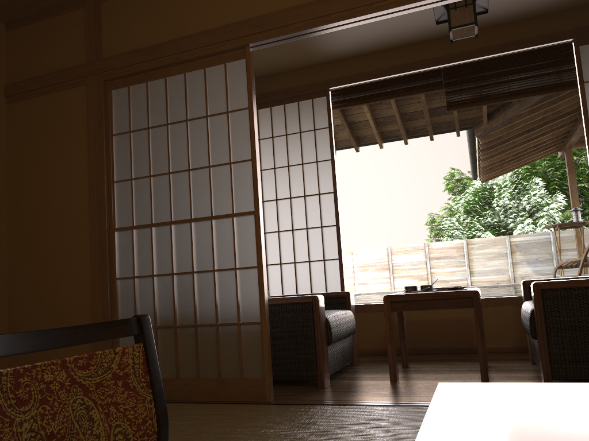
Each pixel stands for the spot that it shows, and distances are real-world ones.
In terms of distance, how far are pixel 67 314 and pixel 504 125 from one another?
4.88 metres

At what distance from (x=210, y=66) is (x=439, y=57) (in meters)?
2.08

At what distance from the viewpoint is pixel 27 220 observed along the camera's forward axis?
329cm

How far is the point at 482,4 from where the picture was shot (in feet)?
10.6

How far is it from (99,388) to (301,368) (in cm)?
200

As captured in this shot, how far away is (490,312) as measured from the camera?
3.84 meters

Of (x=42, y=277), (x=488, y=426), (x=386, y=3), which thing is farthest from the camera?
(x=42, y=277)

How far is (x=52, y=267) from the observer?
3189mm

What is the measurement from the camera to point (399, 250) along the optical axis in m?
10.2

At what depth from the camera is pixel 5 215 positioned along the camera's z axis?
3347 mm

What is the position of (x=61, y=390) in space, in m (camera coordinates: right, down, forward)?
(-0.44, 0.31, 0.97)

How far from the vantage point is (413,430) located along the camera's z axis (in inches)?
78.0

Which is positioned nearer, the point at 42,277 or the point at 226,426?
the point at 226,426

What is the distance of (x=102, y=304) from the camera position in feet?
9.91

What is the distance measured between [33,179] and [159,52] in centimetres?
118

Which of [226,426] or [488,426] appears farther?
[226,426]

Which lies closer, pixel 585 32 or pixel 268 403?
pixel 268 403

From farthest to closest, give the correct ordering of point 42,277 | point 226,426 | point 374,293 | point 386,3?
1. point 374,293
2. point 42,277
3. point 386,3
4. point 226,426

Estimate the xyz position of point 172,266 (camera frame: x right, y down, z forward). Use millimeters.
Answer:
(-694, 203, 2910)

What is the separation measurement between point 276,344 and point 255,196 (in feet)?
2.95

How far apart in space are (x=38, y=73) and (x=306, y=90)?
2132 mm

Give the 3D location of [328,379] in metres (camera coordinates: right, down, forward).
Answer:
(0.20, 0.86, 2.96)

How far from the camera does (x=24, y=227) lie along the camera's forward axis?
10.8 ft
